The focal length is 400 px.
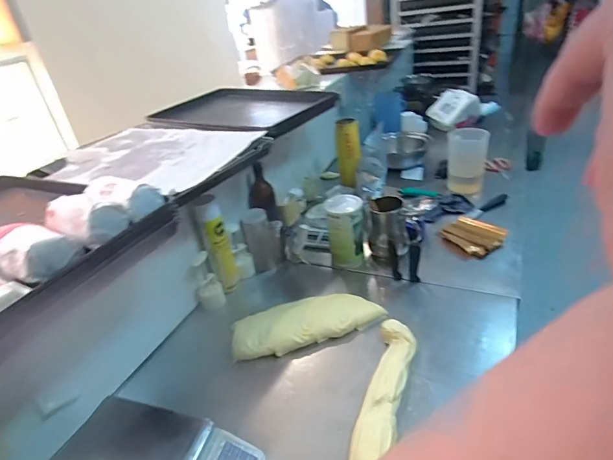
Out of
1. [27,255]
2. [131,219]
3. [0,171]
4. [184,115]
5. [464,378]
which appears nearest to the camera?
[27,255]

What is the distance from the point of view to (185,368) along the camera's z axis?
92.9 cm

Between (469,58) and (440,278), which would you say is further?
(469,58)

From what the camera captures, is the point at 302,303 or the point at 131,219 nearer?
the point at 131,219

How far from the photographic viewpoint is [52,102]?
1939 millimetres

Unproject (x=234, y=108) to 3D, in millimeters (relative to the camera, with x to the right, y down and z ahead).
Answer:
(-273, -459, 1524)

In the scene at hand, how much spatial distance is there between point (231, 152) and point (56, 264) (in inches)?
21.57

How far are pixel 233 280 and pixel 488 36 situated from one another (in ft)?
4.964

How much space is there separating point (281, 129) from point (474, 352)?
0.766 m

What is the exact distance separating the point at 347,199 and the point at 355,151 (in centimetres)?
38.2

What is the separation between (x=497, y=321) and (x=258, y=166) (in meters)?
0.757

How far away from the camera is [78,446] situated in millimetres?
720

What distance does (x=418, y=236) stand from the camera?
3.635ft

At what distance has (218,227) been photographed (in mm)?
1080

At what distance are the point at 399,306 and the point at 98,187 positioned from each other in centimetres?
73.6

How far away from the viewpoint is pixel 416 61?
2009mm

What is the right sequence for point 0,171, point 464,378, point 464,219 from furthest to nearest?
point 0,171, point 464,219, point 464,378

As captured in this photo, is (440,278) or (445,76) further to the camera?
(445,76)

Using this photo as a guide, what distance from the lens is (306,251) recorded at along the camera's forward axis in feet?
4.324

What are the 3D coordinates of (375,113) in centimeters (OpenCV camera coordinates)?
(28.6, -48.3, 167.5)

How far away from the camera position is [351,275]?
3.834ft

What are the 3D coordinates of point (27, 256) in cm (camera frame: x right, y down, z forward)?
(-38.6, 3.6, 55.8)

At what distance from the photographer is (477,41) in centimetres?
173.9
